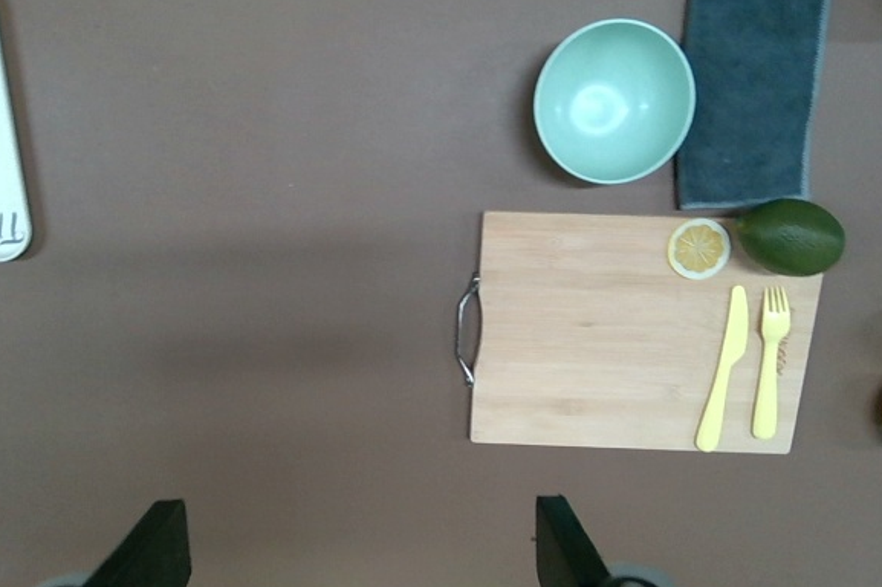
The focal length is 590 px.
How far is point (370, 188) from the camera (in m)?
0.565
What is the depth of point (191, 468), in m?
0.632
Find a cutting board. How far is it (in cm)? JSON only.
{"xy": [601, 343], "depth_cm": 58.3}
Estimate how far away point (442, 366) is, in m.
0.600
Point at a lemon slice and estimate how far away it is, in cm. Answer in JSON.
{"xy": [699, 246], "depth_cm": 55.7}
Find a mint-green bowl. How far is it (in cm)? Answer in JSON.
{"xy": [615, 90], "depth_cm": 53.2}
